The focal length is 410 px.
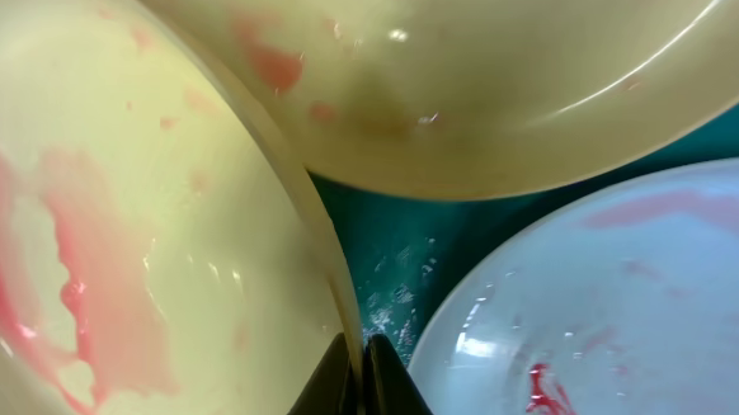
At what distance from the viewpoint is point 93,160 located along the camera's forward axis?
0.117 meters

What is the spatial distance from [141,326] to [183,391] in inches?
0.95

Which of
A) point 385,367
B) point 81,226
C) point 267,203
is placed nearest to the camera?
point 385,367

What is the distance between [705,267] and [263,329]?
12.7cm

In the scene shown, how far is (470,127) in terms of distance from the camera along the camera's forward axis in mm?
124

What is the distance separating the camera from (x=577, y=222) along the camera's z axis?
119mm

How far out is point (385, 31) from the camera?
120 mm

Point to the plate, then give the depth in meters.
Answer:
(111, 246), 0.124 meters

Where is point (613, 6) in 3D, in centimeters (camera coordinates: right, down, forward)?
(6.2, -5.1, 10.4)

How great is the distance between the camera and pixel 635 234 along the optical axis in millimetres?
118

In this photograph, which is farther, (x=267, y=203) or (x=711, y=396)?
(x=711, y=396)

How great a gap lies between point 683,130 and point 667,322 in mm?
60

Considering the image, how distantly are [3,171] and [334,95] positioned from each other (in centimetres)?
11.1

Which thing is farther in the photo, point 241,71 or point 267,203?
point 241,71

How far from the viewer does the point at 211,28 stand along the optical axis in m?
0.127

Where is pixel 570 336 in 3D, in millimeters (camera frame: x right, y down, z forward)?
(65, 42, 134)

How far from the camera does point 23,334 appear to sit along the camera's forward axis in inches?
5.85

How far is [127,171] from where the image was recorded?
0.372ft
